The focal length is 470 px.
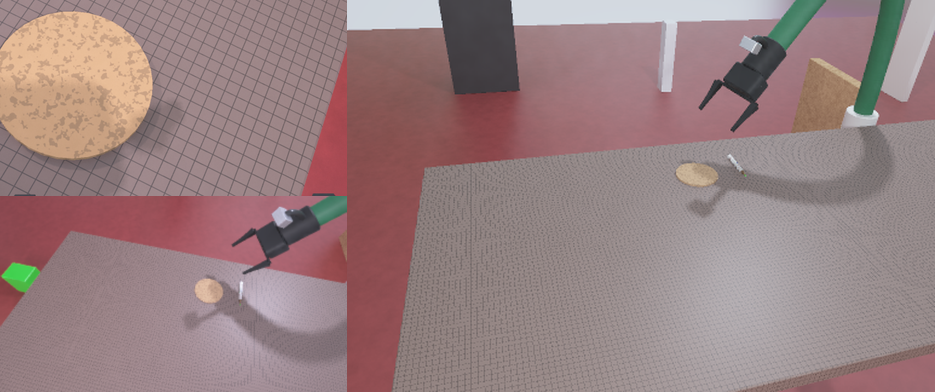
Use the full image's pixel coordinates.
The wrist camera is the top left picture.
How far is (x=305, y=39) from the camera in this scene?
329 millimetres

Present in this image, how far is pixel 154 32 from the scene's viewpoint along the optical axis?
306 mm

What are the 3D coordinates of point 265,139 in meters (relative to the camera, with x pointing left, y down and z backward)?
(-0.057, 0.026, -0.294)

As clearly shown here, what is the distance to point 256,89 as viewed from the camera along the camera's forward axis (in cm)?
30.6

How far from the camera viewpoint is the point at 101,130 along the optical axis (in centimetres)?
27.0

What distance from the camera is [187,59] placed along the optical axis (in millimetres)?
304

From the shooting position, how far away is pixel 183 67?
0.301m

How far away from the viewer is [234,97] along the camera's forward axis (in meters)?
0.301

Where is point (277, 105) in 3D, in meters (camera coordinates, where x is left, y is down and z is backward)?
(-0.067, 0.005, -0.305)

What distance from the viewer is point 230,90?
0.302 metres
